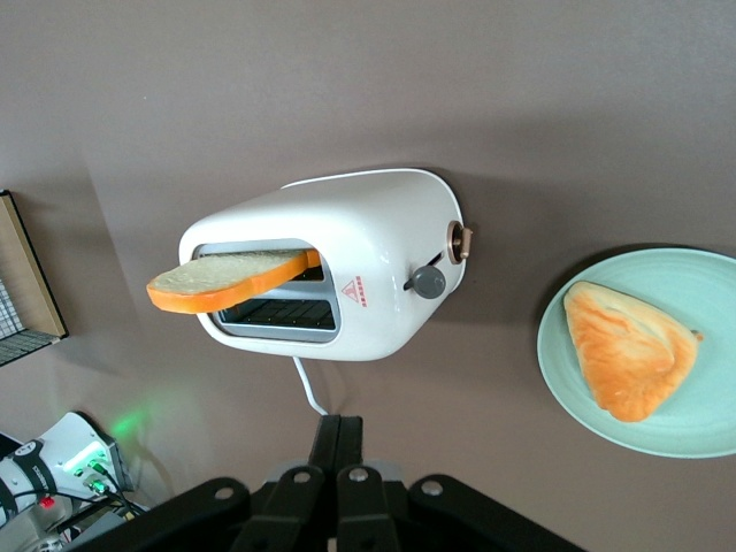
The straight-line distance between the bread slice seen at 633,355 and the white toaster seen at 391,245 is 0.222 m.
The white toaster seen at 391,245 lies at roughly 0.309 m from the camera.
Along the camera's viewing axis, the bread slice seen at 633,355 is 0.358 m out.
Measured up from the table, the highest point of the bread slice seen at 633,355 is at 0.048 m.
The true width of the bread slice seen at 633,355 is 0.111 m.
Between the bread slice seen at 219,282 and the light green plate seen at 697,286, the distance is 0.375 m.
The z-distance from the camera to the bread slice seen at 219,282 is 0.314 m.
